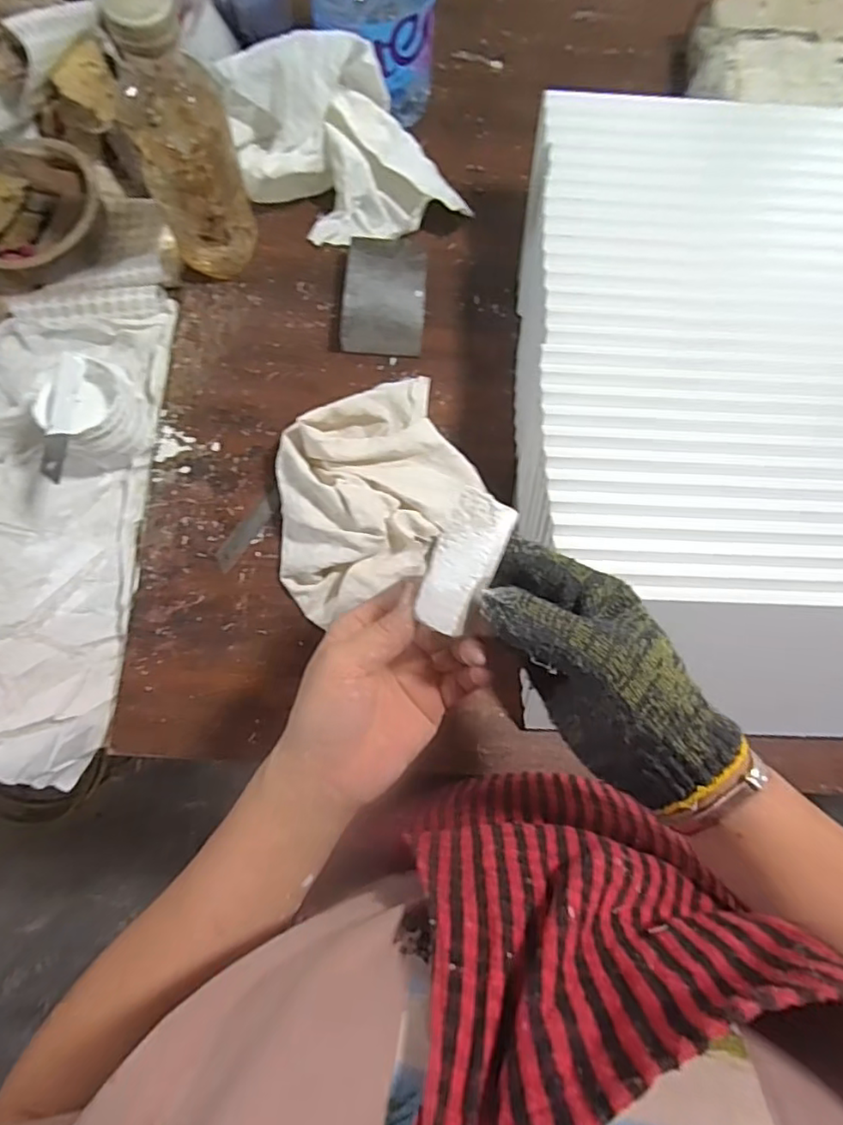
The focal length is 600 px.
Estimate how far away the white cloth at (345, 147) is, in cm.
51.0
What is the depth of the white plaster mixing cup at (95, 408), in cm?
47.3
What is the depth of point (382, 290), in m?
0.50
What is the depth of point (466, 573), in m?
0.29
